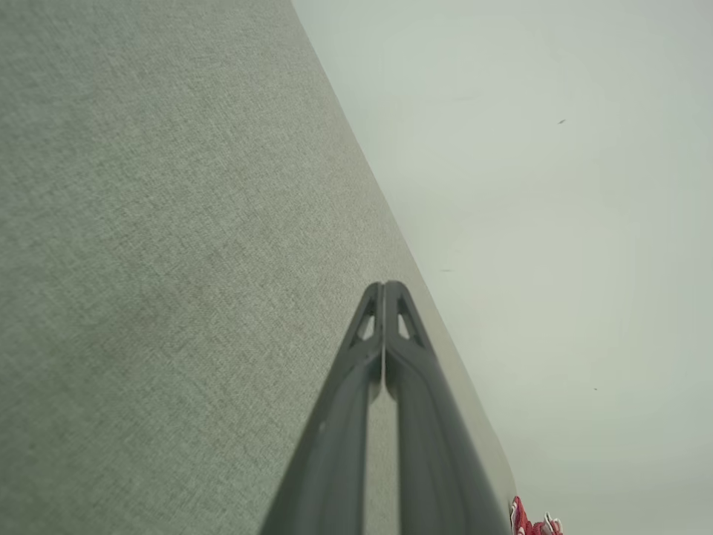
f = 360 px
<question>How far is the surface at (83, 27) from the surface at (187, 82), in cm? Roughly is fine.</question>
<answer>I'd say 6 centimetres.</answer>
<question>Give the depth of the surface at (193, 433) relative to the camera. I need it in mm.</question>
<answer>Estimated at 157 millimetres.</answer>
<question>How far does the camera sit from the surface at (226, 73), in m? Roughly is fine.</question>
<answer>0.27 metres from the camera.</answer>
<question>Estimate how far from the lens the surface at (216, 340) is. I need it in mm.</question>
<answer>It's 180 millimetres away.</answer>
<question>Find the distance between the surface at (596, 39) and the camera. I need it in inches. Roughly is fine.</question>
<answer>Maybe 18 inches.</answer>
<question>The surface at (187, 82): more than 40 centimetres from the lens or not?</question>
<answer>No.</answer>
